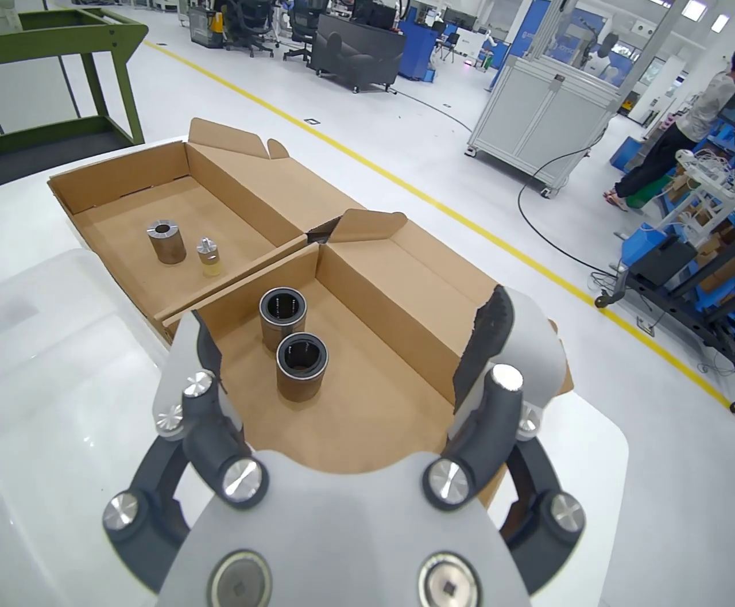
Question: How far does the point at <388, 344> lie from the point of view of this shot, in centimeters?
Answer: 38.2 centimeters

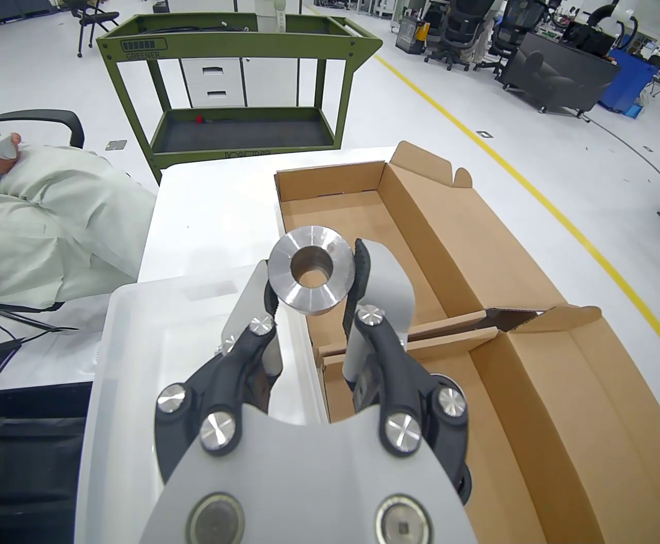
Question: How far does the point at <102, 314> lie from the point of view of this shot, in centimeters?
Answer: 91.3 centimeters

